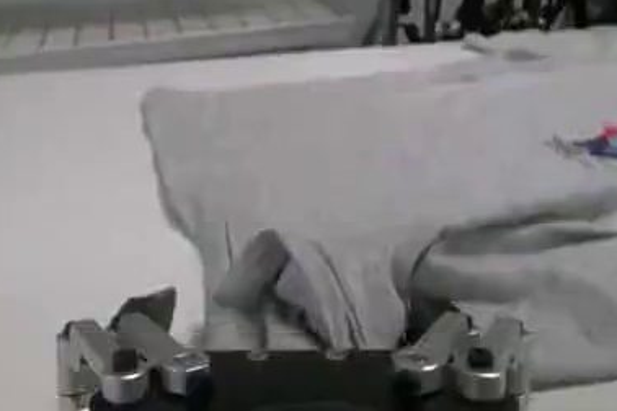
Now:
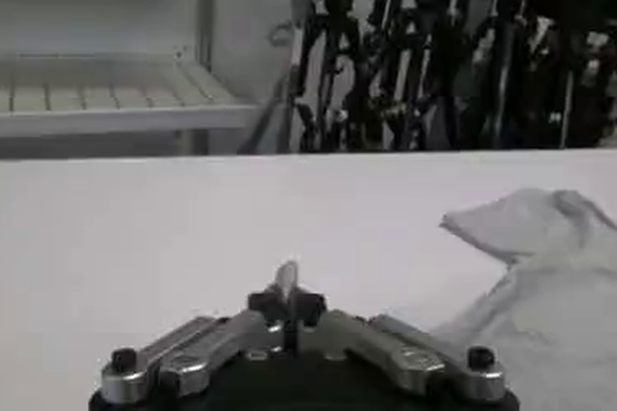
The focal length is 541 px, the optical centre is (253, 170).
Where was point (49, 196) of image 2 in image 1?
[146, 91]
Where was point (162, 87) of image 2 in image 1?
[258, 10]
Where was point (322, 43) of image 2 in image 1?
out of view
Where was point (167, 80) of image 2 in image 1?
[263, 5]
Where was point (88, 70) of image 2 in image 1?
[185, 3]
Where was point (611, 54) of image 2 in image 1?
out of view
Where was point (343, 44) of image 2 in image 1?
out of view
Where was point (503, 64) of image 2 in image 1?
out of view
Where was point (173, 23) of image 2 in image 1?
out of view
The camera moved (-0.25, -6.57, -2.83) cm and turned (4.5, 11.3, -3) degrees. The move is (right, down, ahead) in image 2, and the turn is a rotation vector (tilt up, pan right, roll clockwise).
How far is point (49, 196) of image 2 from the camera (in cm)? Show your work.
Match in image 1: (146, 91)
Lens distortion: small
With the camera's turn undone = (146, 91) rotated by (-4.5, -11.3, 3) degrees = (34, 122)
Parallax in y = 122 - 196 = -74 px
Pixels from centre = 122 - 170 = -48 px
Depth = (focal length · move down - pixels from centre · move ahead) / parallax = (541 · (-6.57) - (-48) · (-2.83)) / (-74) = (-3554.37 - 135.84) / (-74) = -3690.21 / (-74) = 49.9 cm
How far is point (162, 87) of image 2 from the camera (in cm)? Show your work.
Match in image 1: (258, 10)
Lens distortion: small
With the camera's turn undone = (258, 10) rotated by (-4.5, -11.3, 3) degrees = (158, 51)
Parallax in y = 51 - 87 = -36 px
Pixels from centre = 51 - 170 = -119 px
Depth = (focal length · move down - pixels from centre · move ahead) / parallax = (541 · (-6.57) - (-119) · (-2.83)) / (-36) = (-3554.37 - 336.77) / (-36) = -3891.14 / (-36) = 108.1 cm
